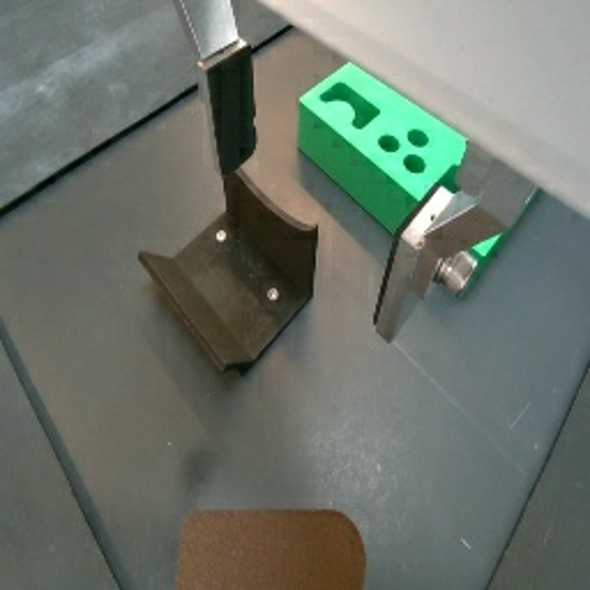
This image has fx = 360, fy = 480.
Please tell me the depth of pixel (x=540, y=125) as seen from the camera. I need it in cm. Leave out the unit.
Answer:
6.3
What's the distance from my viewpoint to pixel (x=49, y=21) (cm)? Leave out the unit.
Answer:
39.6
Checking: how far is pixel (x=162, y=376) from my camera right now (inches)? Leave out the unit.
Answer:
12.2
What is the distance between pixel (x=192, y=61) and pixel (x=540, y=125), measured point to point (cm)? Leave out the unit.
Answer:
49.9
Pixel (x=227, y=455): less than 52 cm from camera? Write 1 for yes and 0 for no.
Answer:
1
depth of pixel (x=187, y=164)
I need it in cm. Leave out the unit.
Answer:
42.4
